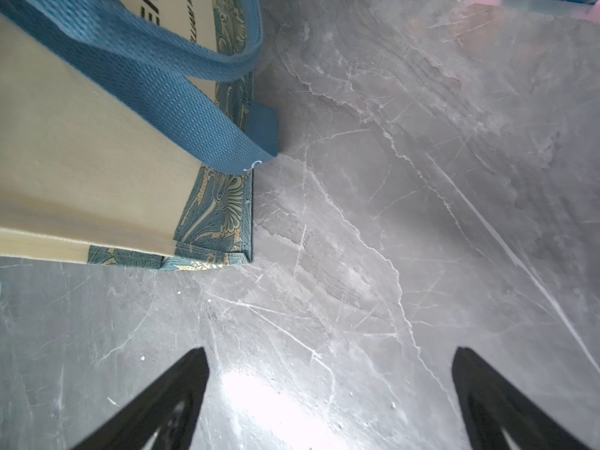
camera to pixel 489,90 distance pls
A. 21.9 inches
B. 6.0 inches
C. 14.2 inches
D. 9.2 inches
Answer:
D.
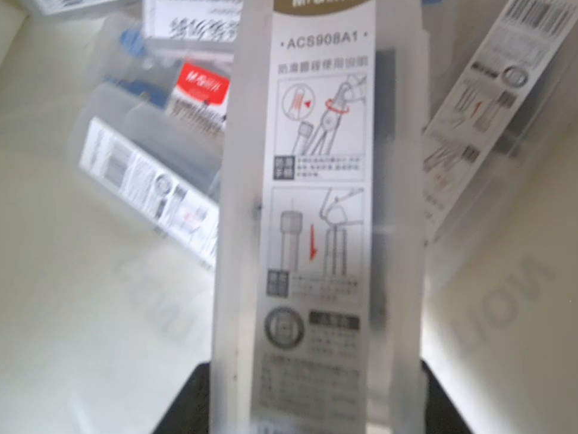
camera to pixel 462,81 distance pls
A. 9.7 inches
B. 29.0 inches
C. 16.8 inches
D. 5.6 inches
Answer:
D.
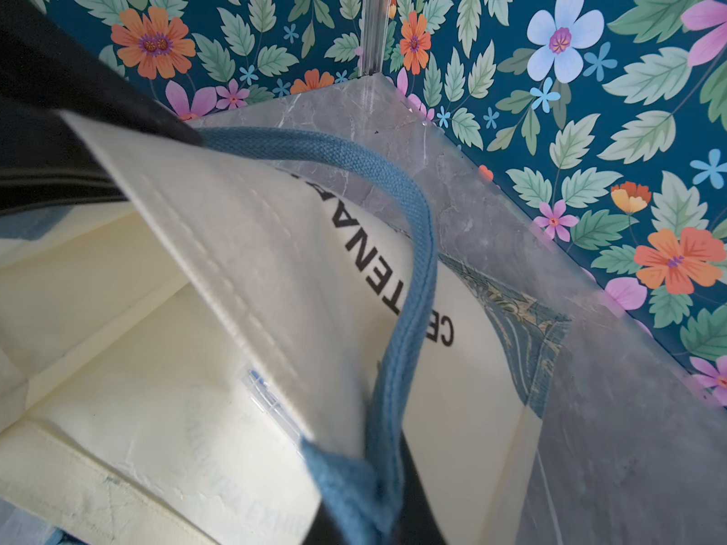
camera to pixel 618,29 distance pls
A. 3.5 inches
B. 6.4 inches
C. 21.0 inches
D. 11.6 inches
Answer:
D.
